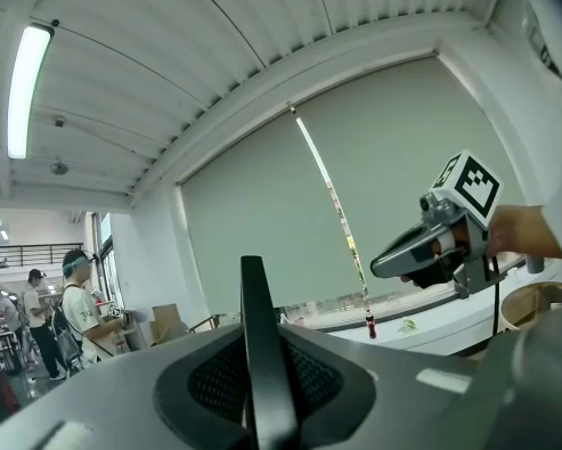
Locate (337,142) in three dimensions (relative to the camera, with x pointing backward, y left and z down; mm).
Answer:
(-1452, -510, -731)

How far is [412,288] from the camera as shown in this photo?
4.192 ft

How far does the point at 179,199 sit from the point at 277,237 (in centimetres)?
153.4

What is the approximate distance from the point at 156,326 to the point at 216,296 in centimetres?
131.2

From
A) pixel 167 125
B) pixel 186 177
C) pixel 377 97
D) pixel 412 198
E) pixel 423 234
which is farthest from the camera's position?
pixel 186 177

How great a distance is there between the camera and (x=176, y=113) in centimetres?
148.8

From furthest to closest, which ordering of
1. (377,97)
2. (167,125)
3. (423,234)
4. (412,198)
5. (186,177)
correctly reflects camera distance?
1. (186,177)
2. (167,125)
3. (377,97)
4. (412,198)
5. (423,234)

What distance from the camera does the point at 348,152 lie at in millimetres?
1417

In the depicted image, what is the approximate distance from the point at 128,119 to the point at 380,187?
245.0cm

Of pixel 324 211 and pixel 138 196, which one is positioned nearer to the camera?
pixel 324 211

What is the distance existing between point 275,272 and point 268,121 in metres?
1.562

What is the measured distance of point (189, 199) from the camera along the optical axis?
6.817ft

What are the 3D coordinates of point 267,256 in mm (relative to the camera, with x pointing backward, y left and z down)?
(-1618, 129, 305)

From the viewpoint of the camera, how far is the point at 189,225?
2.047 meters

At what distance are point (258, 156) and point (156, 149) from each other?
1.374m

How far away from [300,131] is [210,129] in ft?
3.182

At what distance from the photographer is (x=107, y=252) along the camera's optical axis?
11.847 ft

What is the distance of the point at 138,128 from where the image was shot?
1390mm

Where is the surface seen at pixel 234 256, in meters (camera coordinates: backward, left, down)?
(-1.757, 0.496, 0.337)

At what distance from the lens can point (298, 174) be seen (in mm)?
1556

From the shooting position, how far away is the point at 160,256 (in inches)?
78.24

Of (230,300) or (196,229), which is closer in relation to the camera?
(230,300)

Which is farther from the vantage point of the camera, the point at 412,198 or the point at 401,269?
the point at 412,198
